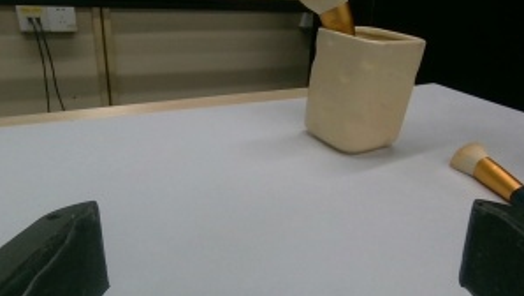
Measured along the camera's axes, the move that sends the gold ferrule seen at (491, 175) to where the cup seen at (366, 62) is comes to 112 millimeters to the left, 98 millimeters up and 4 millimeters back.
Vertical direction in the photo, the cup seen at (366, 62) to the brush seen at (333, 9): up.
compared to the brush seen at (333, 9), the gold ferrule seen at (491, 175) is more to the right in this shot.
